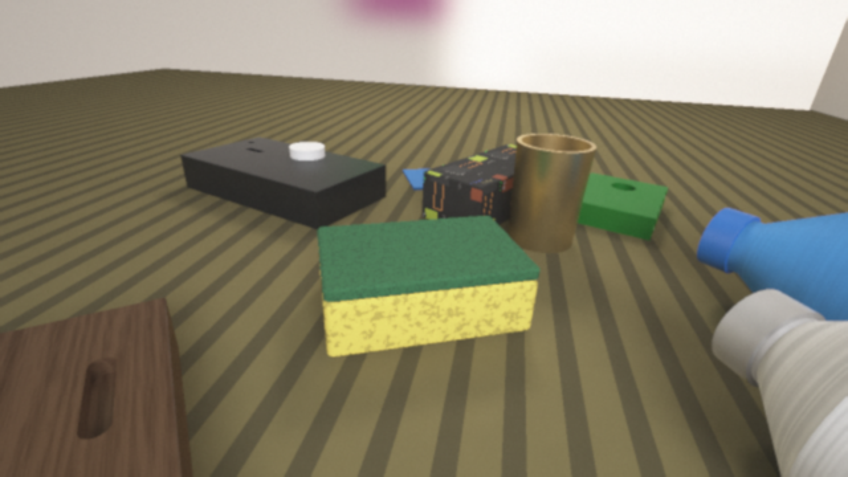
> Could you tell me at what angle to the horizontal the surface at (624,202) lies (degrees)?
0°
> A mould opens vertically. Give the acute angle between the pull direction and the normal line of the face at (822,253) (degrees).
60°
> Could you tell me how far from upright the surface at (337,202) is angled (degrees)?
0°
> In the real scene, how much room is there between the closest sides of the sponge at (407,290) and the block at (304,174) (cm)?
6.6 centimetres
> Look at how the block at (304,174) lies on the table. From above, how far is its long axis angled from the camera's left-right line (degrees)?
31°
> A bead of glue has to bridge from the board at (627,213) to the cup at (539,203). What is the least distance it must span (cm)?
2.0 centimetres
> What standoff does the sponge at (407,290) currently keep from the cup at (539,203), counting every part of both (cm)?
3.8 centimetres
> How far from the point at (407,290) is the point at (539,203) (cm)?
11.9 centimetres
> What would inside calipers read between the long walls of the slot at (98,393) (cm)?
0.8 centimetres
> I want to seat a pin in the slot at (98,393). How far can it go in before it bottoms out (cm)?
0.6 centimetres
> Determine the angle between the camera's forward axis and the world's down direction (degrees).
64°
